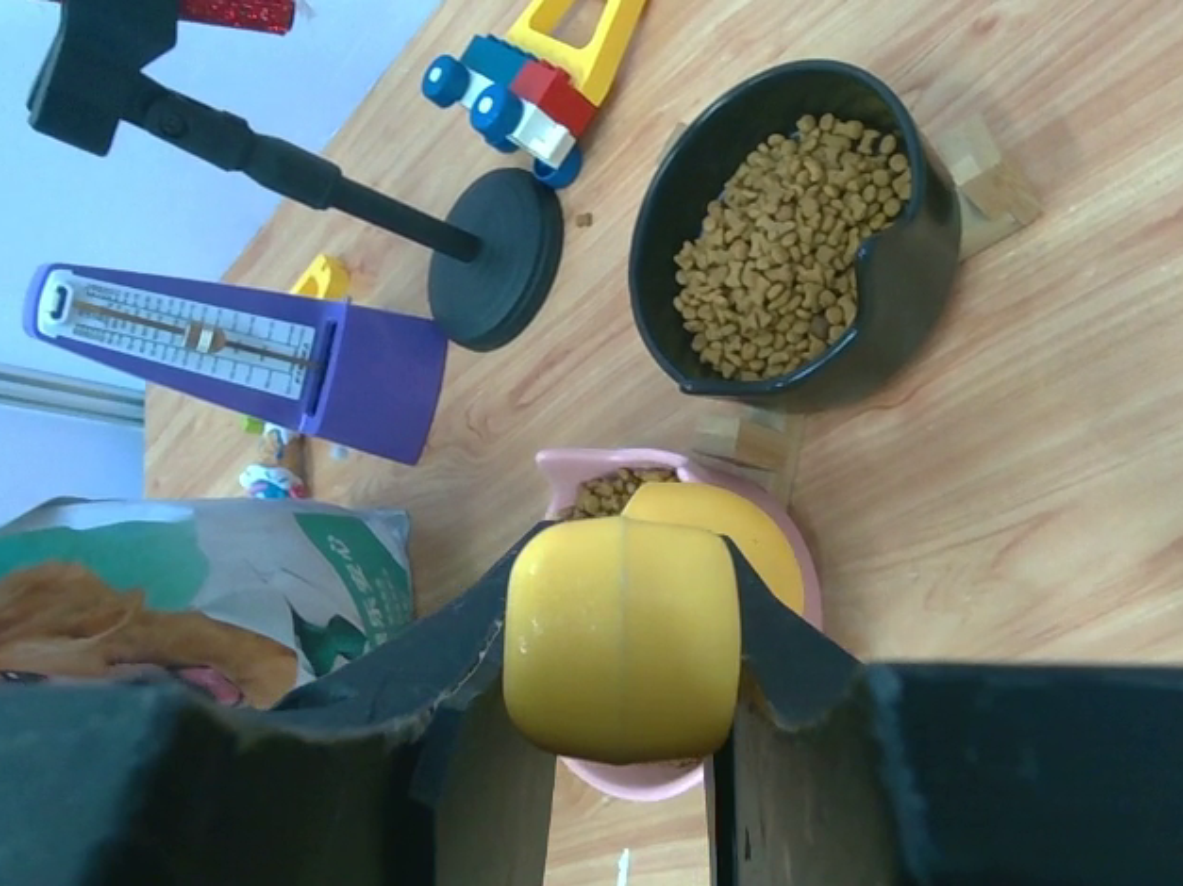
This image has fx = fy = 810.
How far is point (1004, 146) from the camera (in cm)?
29.4
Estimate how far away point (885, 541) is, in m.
0.298
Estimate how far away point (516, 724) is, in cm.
9.5
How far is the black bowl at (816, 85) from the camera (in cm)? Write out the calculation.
Real size ≈ 12.4 cm
Edge pixels: (769, 405), (827, 62)
Size in pixels = √((827 - 769)² + (405 - 62)²) = 348 px
Distance = focal length × real size / size in pixels = 810 × 12.4 / 348 = 28.9 cm
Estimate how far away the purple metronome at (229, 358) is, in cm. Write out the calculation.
Real size ≈ 6.5 cm
Edge pixels: (217, 401), (249, 289)
Size in pixels = √((249 - 217)² + (401 - 289)²) = 116 px
Distance = focal length × real size / size in pixels = 810 × 6.5 / 116 = 45.4 cm
